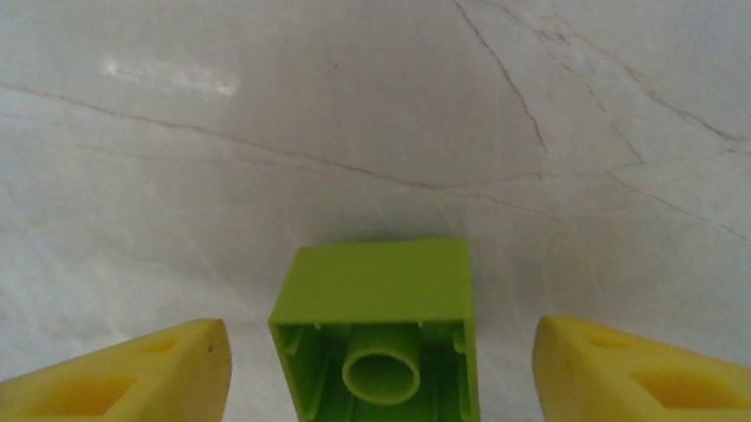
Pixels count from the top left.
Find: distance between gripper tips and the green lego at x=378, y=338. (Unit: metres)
Around 0.013 metres to the green lego at x=378, y=338.
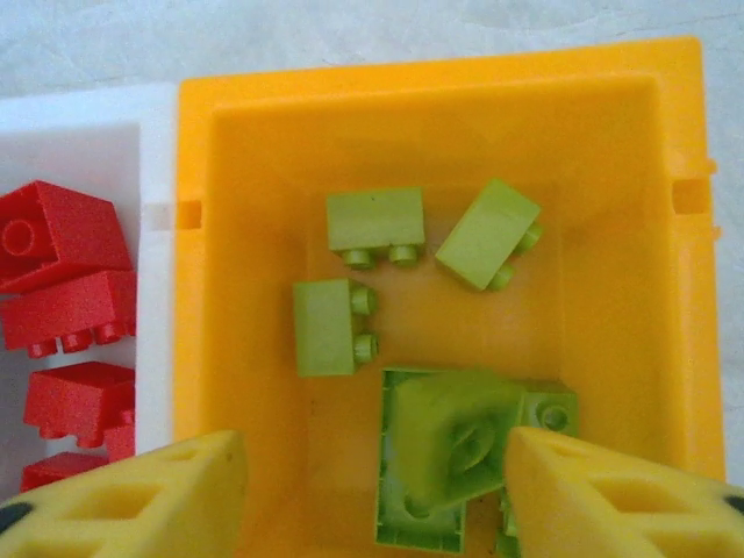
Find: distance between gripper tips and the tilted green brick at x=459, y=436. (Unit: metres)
Around 0.057 metres to the tilted green brick at x=459, y=436.
